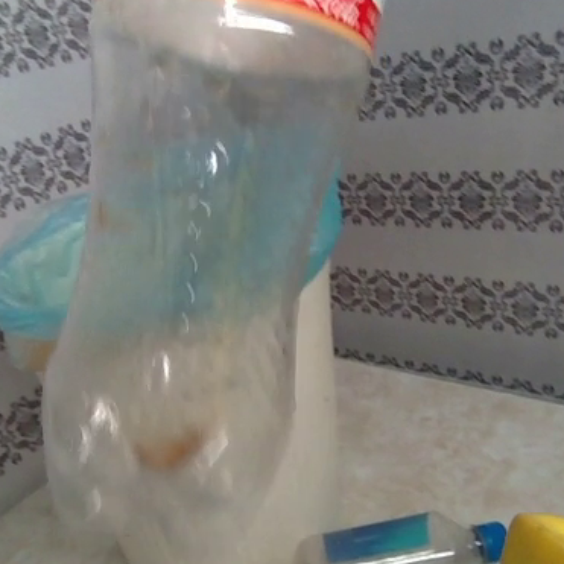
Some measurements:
- Panning which way, left or right, would be a mistake if you want the blue-labelled bottle at <405, 548> centred in the shot?
(A) left
(B) right
- A
- Would you need to subtract from the blue-labelled bottle at <405, 548>'s x-coordinate to reach the centre's x?
(A) yes
(B) no
- A
